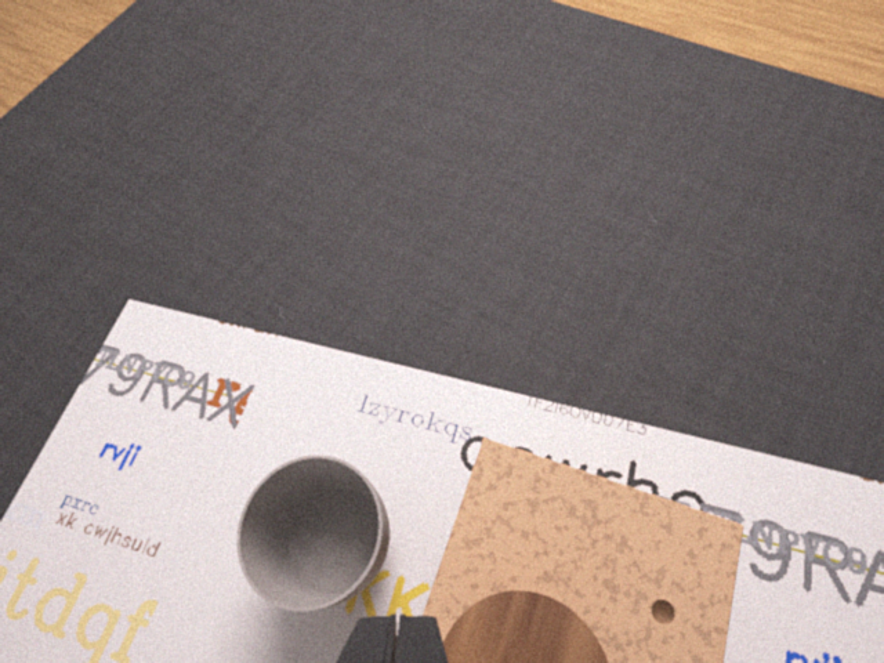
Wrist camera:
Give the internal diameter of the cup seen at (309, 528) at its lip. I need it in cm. 5.6cm
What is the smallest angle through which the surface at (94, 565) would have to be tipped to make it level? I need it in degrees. 0 degrees
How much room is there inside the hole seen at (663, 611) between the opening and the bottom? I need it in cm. 0.6cm
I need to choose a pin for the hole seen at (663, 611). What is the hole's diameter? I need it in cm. 0.7cm
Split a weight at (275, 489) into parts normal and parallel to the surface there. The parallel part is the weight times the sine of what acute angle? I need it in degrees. 86 degrees
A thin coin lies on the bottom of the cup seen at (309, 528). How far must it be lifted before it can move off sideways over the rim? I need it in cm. 4.3cm
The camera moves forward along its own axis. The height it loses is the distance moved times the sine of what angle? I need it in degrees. 64 degrees
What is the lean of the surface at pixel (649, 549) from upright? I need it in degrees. 90 degrees
